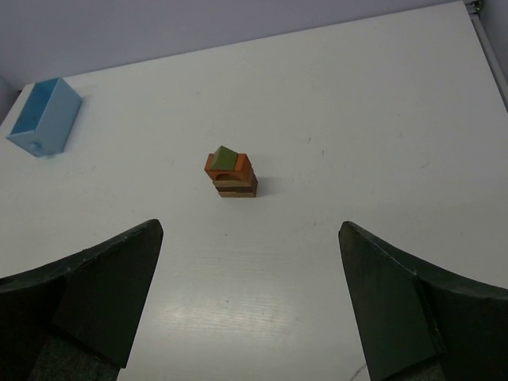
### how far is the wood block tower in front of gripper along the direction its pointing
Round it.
9in along the approach axis.

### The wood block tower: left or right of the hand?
Left!

